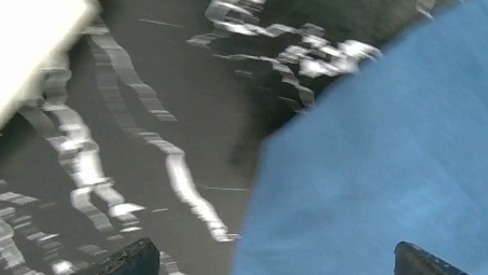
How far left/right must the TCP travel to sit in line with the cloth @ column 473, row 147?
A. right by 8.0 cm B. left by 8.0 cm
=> A. right by 8.0 cm
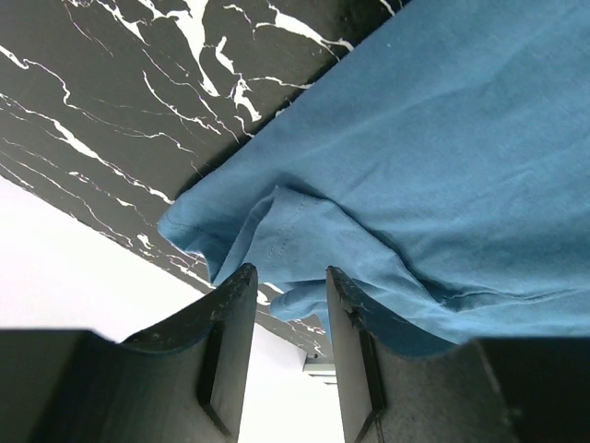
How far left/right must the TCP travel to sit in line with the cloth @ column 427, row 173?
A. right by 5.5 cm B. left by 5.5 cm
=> A. right by 5.5 cm
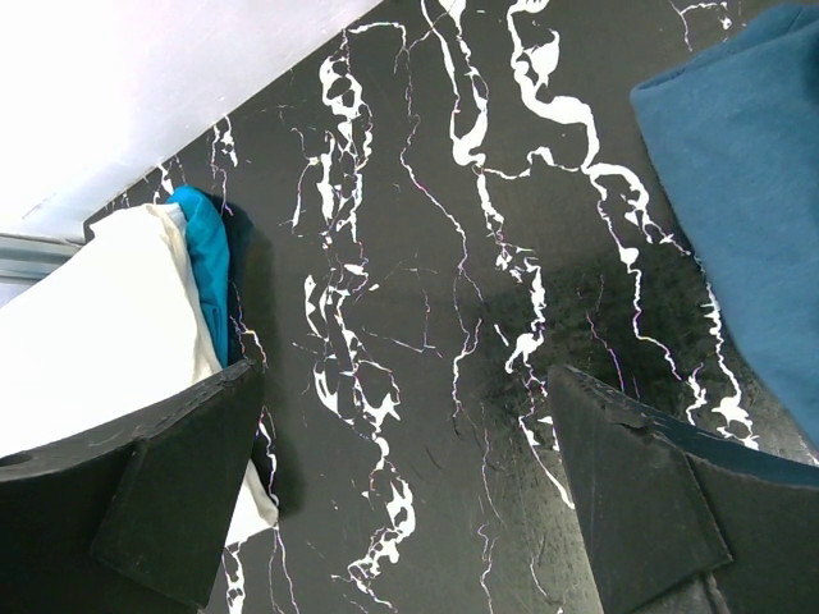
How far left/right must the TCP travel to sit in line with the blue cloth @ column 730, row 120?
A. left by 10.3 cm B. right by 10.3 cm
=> B. right by 10.3 cm
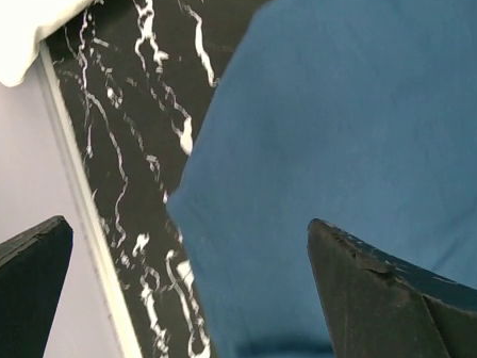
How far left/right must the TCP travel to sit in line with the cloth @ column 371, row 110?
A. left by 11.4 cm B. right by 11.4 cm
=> B. right by 11.4 cm
